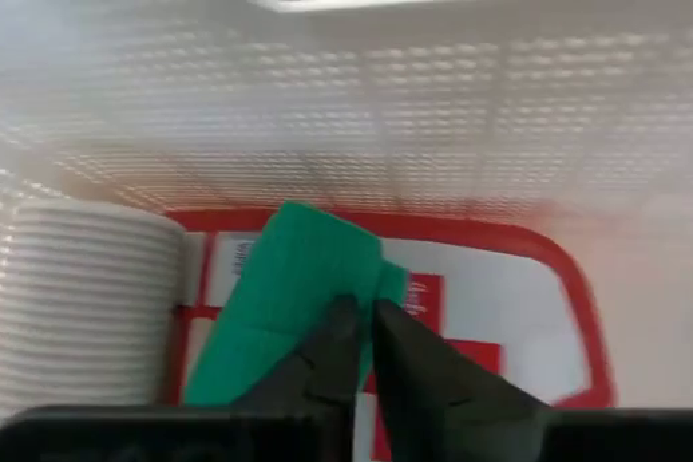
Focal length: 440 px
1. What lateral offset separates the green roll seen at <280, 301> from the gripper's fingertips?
Roughly 2.1 cm left.
